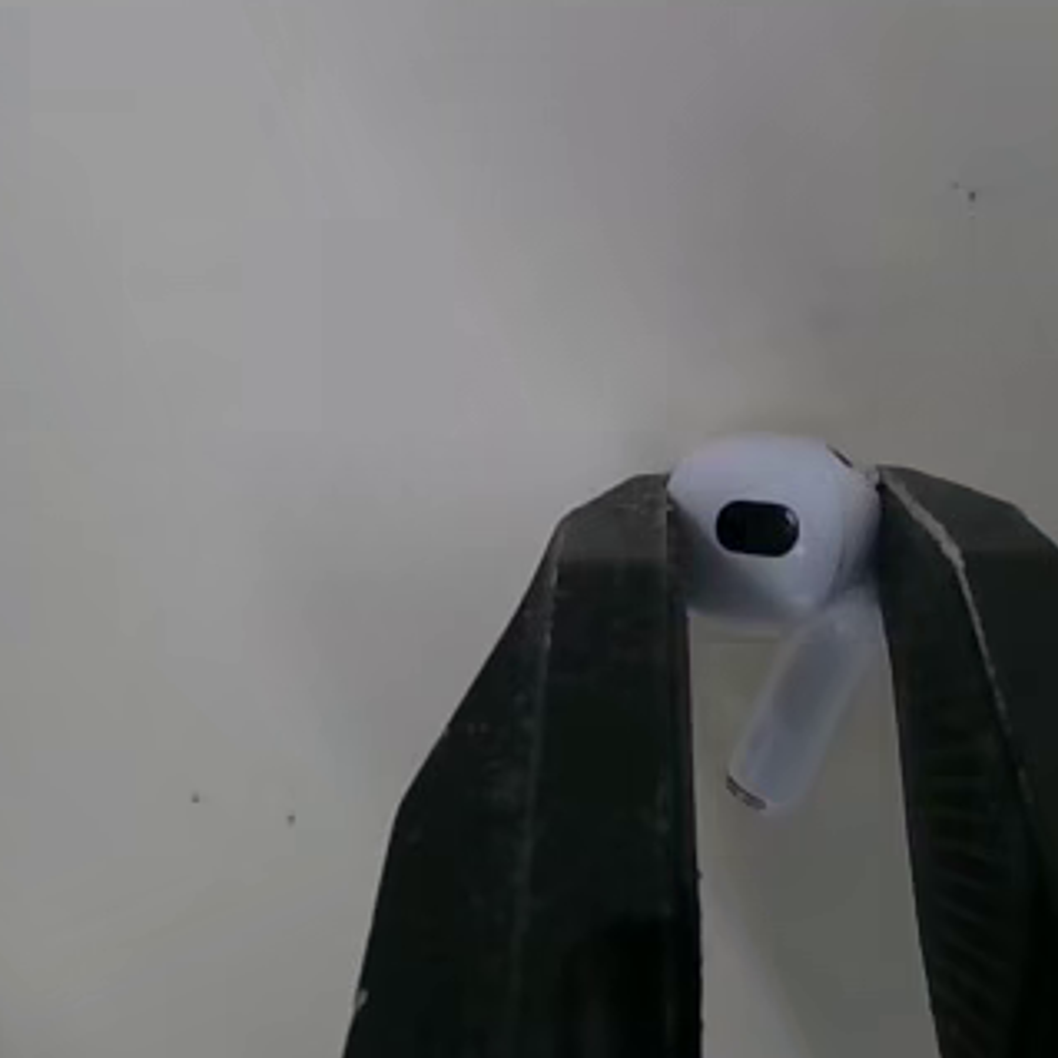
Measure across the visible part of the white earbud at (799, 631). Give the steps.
True span ~ 2.8 cm
Endpoints: (763, 435), (823, 758)
Span in pixels = sqrt((823 - 763)**2 + (758 - 435)**2) = 329 px
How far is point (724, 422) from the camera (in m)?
0.11
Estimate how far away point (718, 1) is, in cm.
10.7
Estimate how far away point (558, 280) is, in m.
0.11
